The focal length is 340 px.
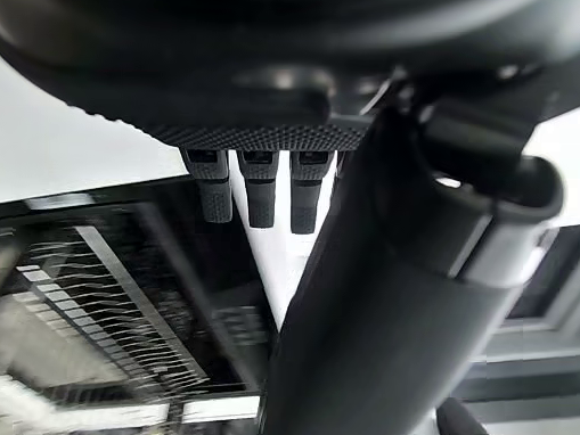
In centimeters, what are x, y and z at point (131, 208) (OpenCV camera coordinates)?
(-18.1, -1.0, 38.8)

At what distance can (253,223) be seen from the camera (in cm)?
17.7

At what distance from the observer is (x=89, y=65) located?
4.8 cm

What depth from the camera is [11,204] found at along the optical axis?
37.5cm

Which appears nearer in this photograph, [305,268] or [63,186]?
[305,268]

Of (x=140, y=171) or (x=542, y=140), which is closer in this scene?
(x=140, y=171)

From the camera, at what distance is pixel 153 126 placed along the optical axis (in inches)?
2.53

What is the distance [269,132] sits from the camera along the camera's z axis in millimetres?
76

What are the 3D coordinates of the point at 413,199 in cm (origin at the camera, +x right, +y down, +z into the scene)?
(1.5, -0.2, 4.3)

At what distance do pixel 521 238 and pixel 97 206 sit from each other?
0.420 metres

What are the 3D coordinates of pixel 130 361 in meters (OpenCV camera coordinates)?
(-0.294, 0.265, 0.600)

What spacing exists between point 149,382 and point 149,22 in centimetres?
75.5

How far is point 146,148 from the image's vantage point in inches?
13.35

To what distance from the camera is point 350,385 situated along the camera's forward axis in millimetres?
54

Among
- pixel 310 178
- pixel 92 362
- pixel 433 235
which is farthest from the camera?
pixel 92 362

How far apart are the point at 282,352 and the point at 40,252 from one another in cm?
46.8

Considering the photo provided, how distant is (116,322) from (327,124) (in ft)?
1.879

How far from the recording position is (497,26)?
0.144 feet

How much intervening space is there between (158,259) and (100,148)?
158mm

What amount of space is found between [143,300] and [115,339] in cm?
12.8

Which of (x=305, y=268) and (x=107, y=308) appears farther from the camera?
(x=107, y=308)

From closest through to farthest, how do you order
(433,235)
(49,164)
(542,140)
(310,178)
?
(433,235) < (310,178) < (49,164) < (542,140)

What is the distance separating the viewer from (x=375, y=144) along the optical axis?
1.94 inches
